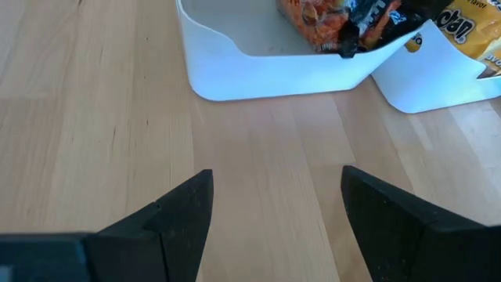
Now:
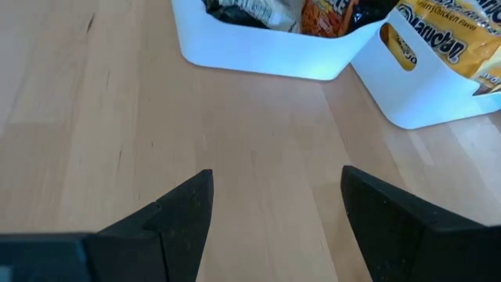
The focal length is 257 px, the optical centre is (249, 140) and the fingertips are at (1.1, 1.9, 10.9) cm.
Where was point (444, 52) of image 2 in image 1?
[451, 32]
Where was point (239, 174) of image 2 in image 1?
[237, 167]
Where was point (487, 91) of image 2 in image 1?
[491, 74]
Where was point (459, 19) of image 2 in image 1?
out of view
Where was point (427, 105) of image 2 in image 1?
[428, 89]
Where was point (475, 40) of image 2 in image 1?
[484, 19]
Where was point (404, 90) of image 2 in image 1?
[407, 76]
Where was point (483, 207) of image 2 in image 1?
[481, 193]
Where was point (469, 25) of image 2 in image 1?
[478, 3]
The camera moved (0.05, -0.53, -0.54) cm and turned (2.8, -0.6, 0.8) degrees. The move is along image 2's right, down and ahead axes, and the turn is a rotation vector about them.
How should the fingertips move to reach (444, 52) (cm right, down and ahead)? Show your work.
Match in image 1: (451, 32)
Lens distortion: small
With the camera's turn undone = (451, 32) rotated by (-2.8, 0.6, -0.8) degrees = (450, 43)
Disparity in y = 43 - 52 = -9 px, too small to triangulate
Estimated depth ≈ 21.2 cm
Right of the camera ≈ 16.3 cm
Down from the camera ≈ -7.3 cm
From the fingertips = (right, down, depth) - fingertips = (16.3, -7.3, 21.2) - (1.1, 1.9, 10.9) = (15.2, -9.2, 10.3) cm
Would closing now pinch that exact spot? no
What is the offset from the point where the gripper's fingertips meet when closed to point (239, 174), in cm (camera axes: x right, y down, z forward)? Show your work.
Match in image 1: (237, 167)
Lens distortion: small
With the camera's turn undone = (237, 167) rotated by (-2.8, 0.6, -0.8) degrees = (240, 180)
Disparity in y = 180 - 174 = 6 px, too small to triangulate
Estimated depth ≈ 20.6 cm
Right of the camera = (x - centre x) × depth / focal length = (239 - 249) × 20.6 / 257 = -0.8 cm
Down from the camera = (y - centre y) × depth / focal length = (174 - 140) × 20.6 / 257 = 2.7 cm
From the fingertips = (right, down, depth) - fingertips = (-0.8, 2.7, 20.6) - (1.1, 1.9, 10.9) = (-1.9, 0.8, 9.7) cm
Would closing now pinch that exact spot? no
